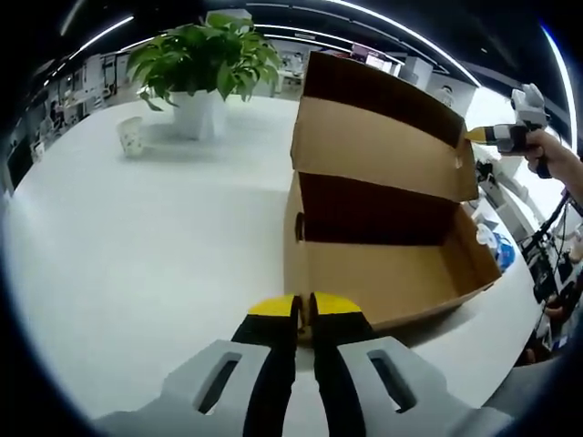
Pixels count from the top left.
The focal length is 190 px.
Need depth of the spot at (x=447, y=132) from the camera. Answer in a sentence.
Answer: I'd say 9.5 in.
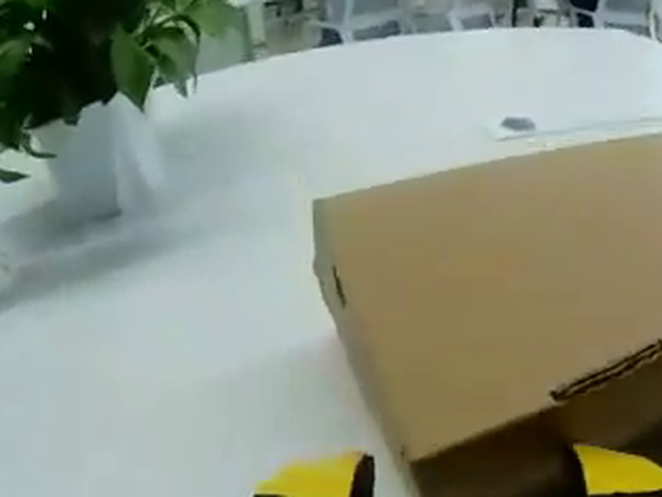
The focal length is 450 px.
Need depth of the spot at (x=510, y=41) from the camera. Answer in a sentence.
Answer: I'd say 32.7 in.
